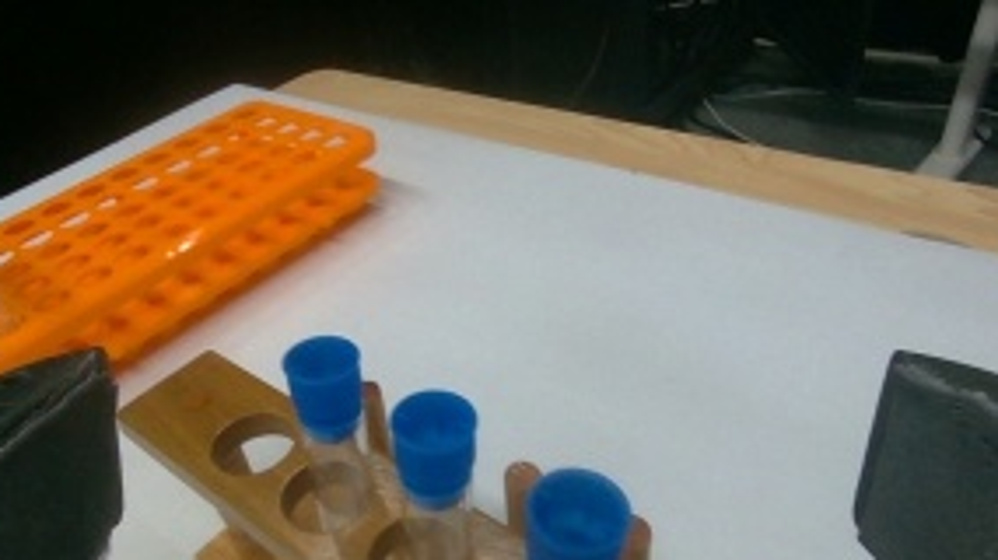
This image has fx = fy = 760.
Is the claim 'the orange rack located at x=134, y=250 is not on the left side of the photo' correct?
no

Which side edge, right or left, would the orange rack located at x=134, y=250 leave the frame through if it took the shortest horizontal path out?
left

